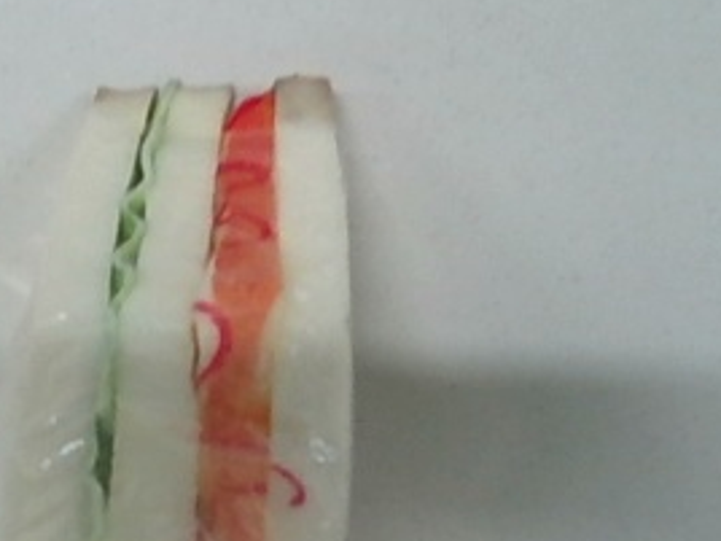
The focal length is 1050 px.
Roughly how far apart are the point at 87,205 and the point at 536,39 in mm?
96

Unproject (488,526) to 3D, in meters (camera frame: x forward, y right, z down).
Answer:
(0.219, 0.026, 0.053)

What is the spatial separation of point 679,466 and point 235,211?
115mm

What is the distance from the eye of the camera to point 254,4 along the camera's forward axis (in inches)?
8.03

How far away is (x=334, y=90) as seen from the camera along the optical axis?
8.15 inches

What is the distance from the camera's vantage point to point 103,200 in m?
0.164

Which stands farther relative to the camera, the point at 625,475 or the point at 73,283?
the point at 625,475

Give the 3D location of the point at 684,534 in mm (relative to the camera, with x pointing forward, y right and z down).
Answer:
(224, 67, 55)

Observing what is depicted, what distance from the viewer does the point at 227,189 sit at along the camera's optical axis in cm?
16.7

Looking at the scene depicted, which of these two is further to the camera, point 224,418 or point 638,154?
point 638,154

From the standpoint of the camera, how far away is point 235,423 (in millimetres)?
142

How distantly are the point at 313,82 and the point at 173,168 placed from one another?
0.043m

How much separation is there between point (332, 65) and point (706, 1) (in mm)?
72

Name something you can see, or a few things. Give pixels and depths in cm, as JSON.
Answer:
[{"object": "tray", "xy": [708, 103], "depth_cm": 21.5}, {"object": "wrapped sandwich", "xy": [178, 453], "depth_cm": 14.0}]

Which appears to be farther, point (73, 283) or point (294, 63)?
point (294, 63)

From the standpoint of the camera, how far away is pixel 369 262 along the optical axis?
0.211 m

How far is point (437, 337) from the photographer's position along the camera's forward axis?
214 millimetres

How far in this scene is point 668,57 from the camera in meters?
0.213
